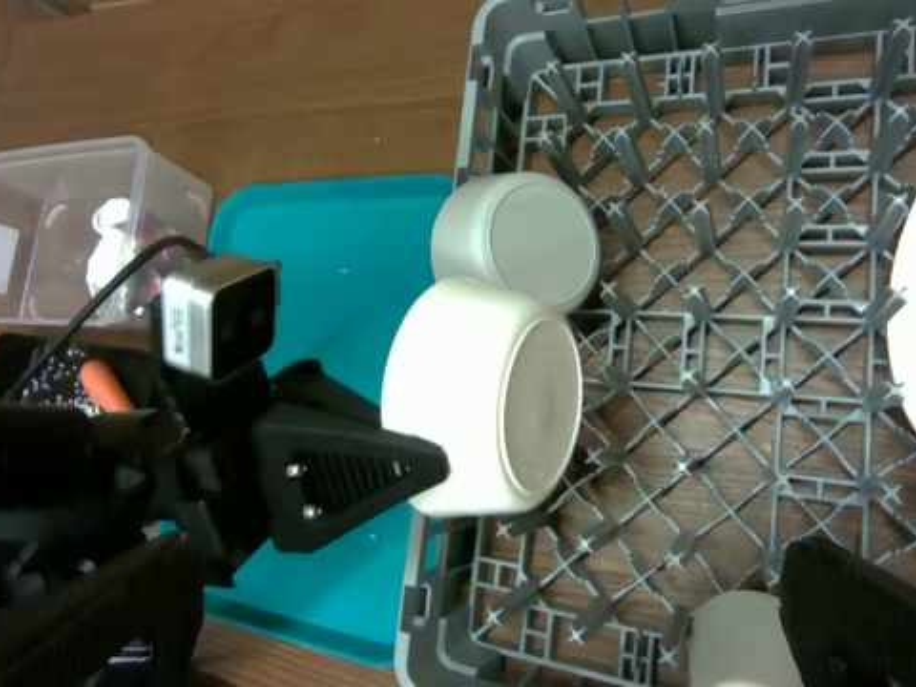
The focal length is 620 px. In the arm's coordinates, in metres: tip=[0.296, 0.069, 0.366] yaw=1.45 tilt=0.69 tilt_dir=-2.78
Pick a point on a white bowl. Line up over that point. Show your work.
White bowl: pixel (481, 384)
Spot straight below the gripper: (680, 476)
Offset right in the image: about -0.057 m
Offset up in the image: about 0.043 m
Image right, in the arm's axes = (cos(yaw), sin(yaw)) = (cos(1.45), sin(1.45)) = (0.121, 0.993)
Image up, in the arm's axes = (-sin(yaw), cos(yaw)) = (-0.993, 0.121)
Move = offset right * image right + offset up * image up = -0.057 * (0.121, 0.993) + 0.043 * (-0.993, 0.121) = (-0.050, -0.051) m
Goal = tip + move = (0.296, 0.069) + (-0.050, -0.051) = (0.246, 0.018) m
Length of the move = sqrt((-0.050)^2 + (-0.051)^2) = 0.071 m
Lined up to begin with (within 0.02 m)? 0.071 >= 0.02, so no
